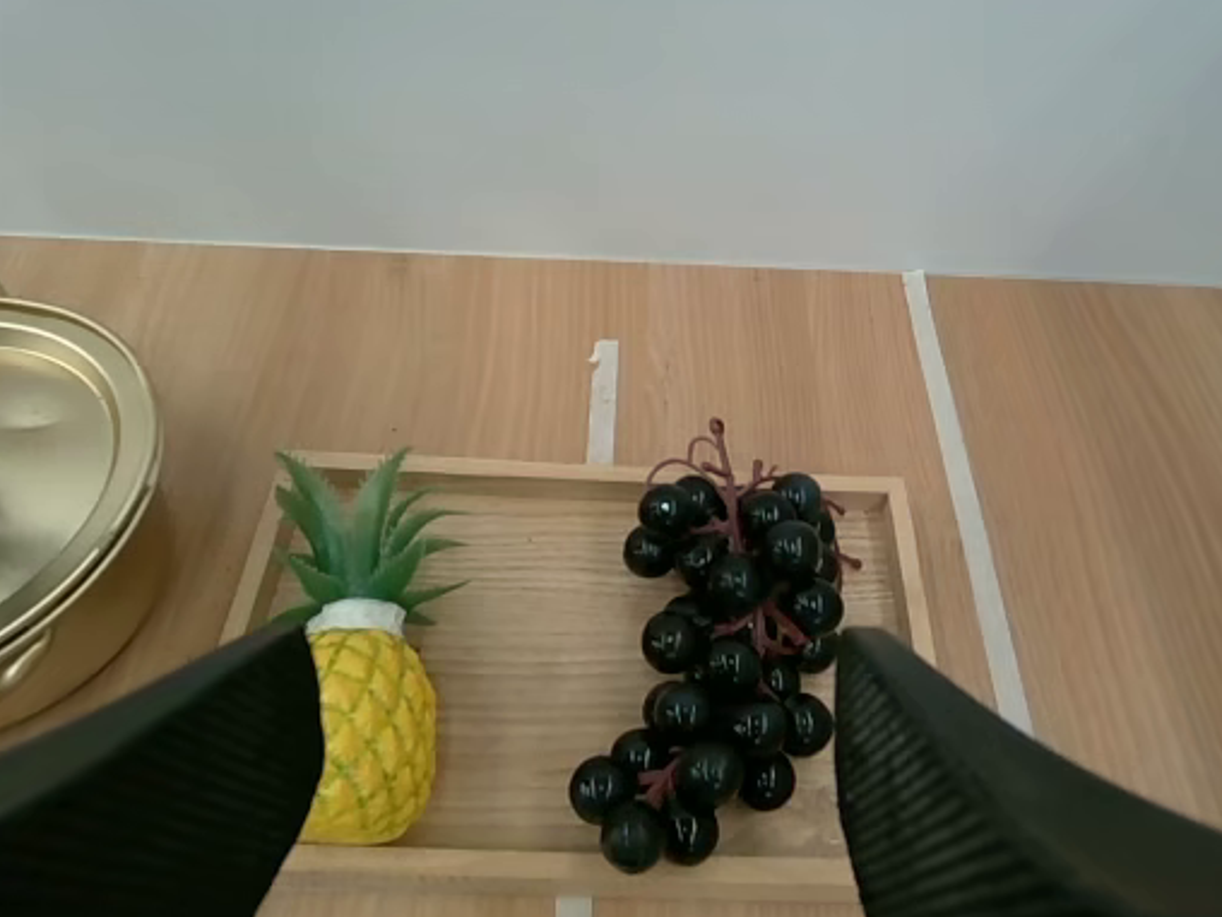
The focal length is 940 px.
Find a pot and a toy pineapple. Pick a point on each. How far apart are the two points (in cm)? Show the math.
Pot: pixel (37, 547), depth ≈ 29.9 cm
Toy pineapple: pixel (369, 547), depth ≈ 32.4 cm
Offset in the image plane ≈ 10.0 cm
Depth offset = 32.4 - 29.9 = 2.5 cm
Total distance = √(offset in the image plane² + depth offset²) = √(10.0² + 2.5²) = 10.3 cm
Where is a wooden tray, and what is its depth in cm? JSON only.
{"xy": [535, 663], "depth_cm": 35.2}
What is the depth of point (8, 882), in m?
0.065
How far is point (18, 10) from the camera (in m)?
0.387
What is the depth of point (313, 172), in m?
0.455
